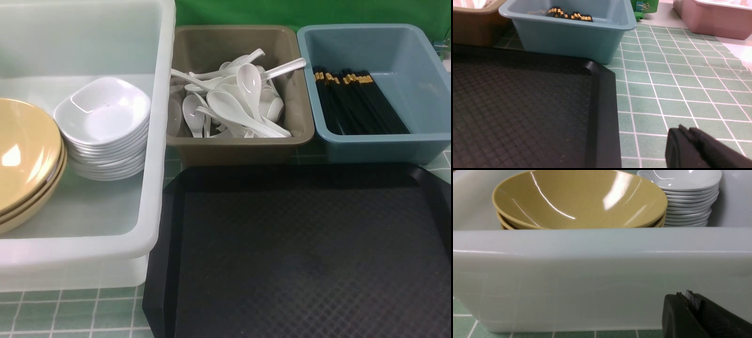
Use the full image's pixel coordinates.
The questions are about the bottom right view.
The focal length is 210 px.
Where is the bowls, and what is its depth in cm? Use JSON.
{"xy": [579, 200], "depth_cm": 36.6}
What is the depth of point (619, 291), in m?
0.179
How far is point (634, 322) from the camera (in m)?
0.230
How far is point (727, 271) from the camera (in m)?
0.152
